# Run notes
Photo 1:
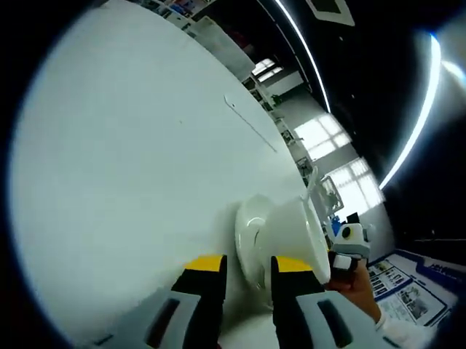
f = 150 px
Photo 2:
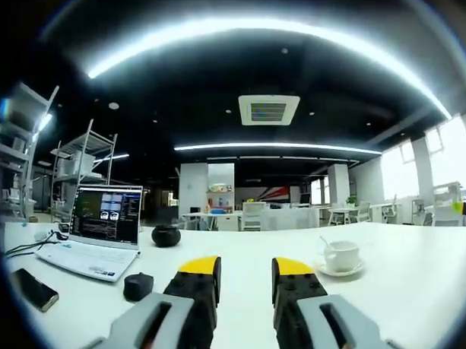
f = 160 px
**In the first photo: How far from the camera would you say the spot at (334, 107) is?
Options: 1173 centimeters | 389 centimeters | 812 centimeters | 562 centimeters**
389 centimeters

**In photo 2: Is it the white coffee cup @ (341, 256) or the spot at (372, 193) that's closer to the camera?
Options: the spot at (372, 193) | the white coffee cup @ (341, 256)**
the white coffee cup @ (341, 256)

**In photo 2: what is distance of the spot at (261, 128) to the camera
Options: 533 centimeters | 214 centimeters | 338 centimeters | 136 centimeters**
338 centimeters

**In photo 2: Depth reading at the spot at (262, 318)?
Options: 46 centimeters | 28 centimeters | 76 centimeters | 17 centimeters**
17 centimeters

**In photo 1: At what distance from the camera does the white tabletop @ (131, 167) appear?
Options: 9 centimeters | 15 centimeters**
9 centimeters

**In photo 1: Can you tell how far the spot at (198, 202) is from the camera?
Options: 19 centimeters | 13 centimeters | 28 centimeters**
13 centimeters

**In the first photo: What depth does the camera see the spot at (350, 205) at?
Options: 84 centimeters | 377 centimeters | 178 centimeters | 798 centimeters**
377 centimeters

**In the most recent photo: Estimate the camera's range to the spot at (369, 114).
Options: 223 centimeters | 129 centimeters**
223 centimeters

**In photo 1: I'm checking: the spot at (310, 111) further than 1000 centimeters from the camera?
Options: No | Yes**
No

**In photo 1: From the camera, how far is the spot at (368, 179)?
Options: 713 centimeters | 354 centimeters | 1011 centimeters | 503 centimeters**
354 centimeters

